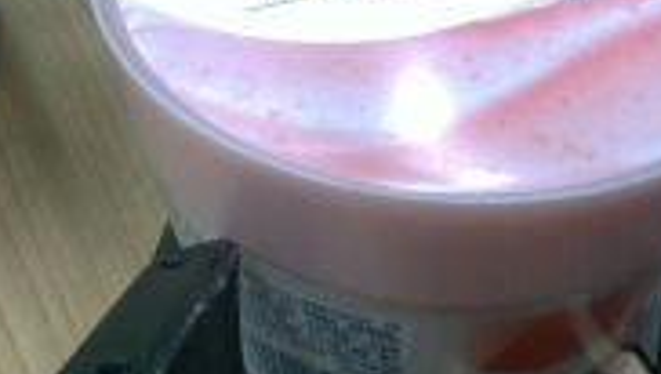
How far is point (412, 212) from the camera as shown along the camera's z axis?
0.072m

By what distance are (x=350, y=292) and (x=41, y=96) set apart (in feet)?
0.444

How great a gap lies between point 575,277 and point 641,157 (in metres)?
0.016

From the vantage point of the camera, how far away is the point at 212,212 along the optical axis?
0.088 meters

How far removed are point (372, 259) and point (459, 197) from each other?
13mm

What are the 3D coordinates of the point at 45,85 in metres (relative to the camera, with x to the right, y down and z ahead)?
(-0.069, -0.024, 0.198)

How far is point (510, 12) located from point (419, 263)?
28 millimetres

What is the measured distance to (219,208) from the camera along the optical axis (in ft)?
0.284

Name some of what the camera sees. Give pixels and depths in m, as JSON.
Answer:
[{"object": "jar", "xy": [459, 9], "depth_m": 0.085}]

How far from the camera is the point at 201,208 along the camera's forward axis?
0.090 metres

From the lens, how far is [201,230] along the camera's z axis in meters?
0.096

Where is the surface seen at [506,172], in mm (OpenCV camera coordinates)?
(16, -1, 72)

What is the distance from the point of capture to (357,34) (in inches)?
3.28

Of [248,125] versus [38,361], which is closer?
[248,125]

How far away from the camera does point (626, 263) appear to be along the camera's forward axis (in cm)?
8.2

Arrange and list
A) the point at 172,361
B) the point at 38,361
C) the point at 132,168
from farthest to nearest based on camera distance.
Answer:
the point at 132,168 > the point at 38,361 > the point at 172,361

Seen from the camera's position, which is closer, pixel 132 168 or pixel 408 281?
pixel 408 281

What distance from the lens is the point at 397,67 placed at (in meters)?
0.081
